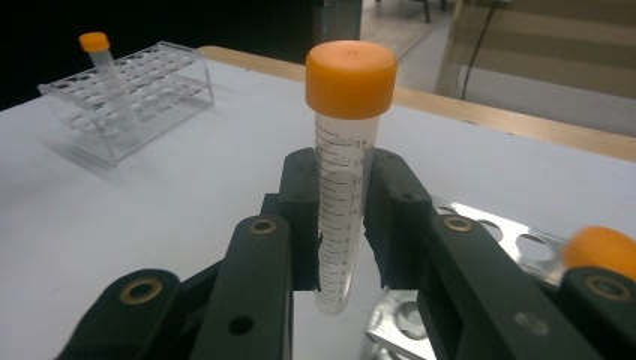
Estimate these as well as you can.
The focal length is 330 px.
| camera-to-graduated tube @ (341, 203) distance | 9.2 cm |
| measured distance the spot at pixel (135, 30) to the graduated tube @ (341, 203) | 117.0 cm |
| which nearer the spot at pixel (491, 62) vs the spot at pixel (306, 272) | The spot at pixel (306, 272) |
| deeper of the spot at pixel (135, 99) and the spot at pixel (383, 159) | The spot at pixel (135, 99) |
